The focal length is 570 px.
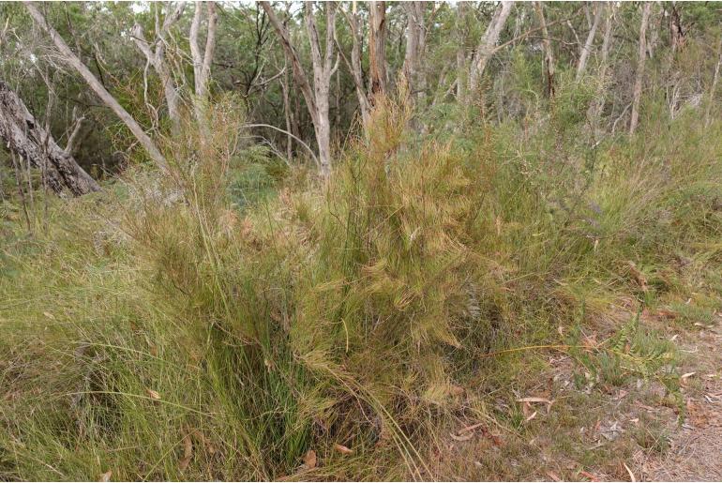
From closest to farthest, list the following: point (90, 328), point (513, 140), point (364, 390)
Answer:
point (364, 390), point (90, 328), point (513, 140)

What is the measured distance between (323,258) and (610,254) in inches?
97.2

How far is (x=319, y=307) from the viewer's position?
7.19 ft

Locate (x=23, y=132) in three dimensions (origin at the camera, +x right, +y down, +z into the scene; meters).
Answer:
(-4.19, -1.35, 7.08)

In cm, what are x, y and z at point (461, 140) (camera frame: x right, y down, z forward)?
(62, -62, 351)

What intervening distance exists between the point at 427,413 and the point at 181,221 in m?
1.37

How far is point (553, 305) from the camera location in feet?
11.3

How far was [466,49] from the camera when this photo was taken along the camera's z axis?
6746 millimetres

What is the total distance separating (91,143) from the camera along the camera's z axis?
15.0 metres

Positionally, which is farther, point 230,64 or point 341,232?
point 230,64

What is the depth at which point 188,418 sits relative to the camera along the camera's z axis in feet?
8.05

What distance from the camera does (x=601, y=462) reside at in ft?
8.09

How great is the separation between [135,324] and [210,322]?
0.84 metres

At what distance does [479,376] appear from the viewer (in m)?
2.82

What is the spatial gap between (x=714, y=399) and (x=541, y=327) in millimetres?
894

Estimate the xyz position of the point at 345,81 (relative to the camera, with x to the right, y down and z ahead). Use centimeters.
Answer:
(-45, -468, 1661)

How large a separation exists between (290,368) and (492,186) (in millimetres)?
1735

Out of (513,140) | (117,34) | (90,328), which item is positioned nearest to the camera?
(90,328)

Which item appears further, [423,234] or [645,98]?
[645,98]

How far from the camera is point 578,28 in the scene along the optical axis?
17.1 m

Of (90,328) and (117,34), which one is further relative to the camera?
(117,34)

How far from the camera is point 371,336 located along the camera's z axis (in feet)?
7.64

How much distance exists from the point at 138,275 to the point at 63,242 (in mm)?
1645
